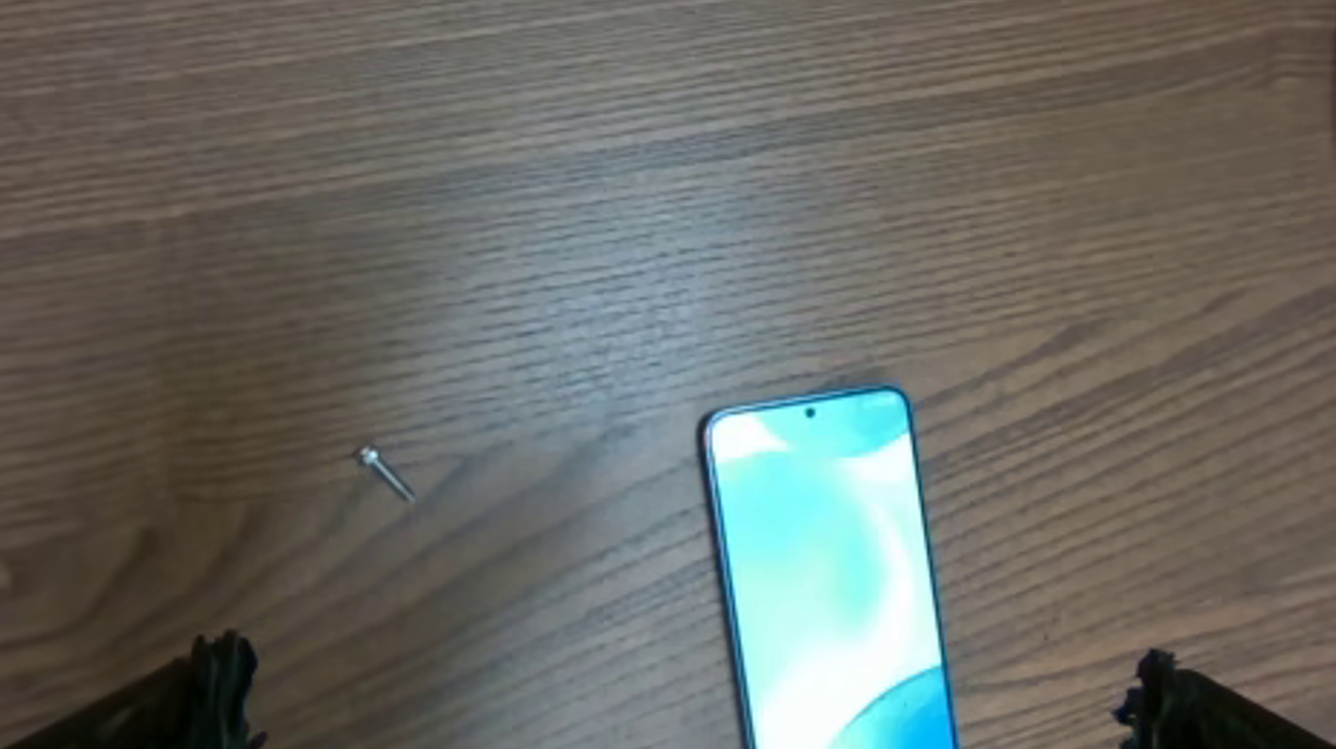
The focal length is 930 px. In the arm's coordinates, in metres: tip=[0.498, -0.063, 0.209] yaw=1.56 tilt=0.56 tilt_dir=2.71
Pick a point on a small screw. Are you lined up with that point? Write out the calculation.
Small screw: pixel (367, 453)
Spot straight below the gripper: (527, 515)
Error right in the picture ≈ -0.050 m
Error up in the picture ≈ 0.019 m
Picture right, in the arm's axes = (cos(yaw), sin(yaw)) = (cos(1.56), sin(1.56)) = (0.011, 1.000)
Picture up, in the arm's axes = (-sin(yaw), cos(yaw)) = (-1.000, 0.011)
Move = error right × picture right + error up × picture up = -0.050 × (0.011, 1.000) + 0.019 × (-1.000, 0.011) = (-0.020, -0.050) m
Goal = tip + move = (0.498, -0.063) + (-0.020, -0.050) = (0.478, -0.113) m
Distance to move = √((-0.020)² + (-0.050)²) = 0.054 m
Lined up (within 0.02 m)? 0.054 ≥ 0.02, so no
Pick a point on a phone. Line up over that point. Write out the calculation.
Phone: pixel (813, 458)
Spot straight below the gripper: (527, 515)
Error right in the picture ≈ 0.095 m
Error up in the picture ≈ 0.018 m
Picture right, in the arm's axes = (cos(yaw), sin(yaw)) = (cos(1.56), sin(1.56)) = (0.011, 1.000)
Picture up, in the arm's axes = (-sin(yaw), cos(yaw)) = (-1.000, 0.011)
Move = error right × picture right + error up × picture up = 0.095 × (0.011, 1.000) + 0.018 × (-1.000, 0.011) = (-0.017, 0.095) m
Goal = tip + move = (0.498, -0.063) + (-0.017, 0.095) = (0.481, 0.032) m
Distance to move = √((-0.017)² + 0.095²) = 0.097 m
Lined up already (within 0.02 m)? 0.097 ≥ 0.02, so no
